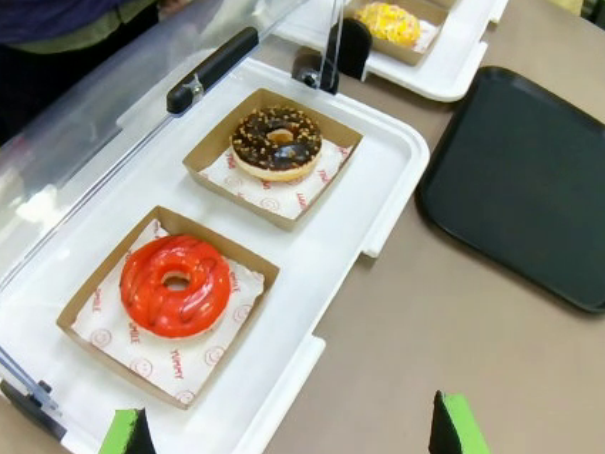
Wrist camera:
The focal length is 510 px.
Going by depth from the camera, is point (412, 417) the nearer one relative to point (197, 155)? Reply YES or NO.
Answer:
YES
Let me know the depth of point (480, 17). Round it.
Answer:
Its depth is about 79 cm.
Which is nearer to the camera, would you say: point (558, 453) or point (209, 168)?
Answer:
Closer: point (558, 453)
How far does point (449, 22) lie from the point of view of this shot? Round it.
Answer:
Roughly 76 cm.
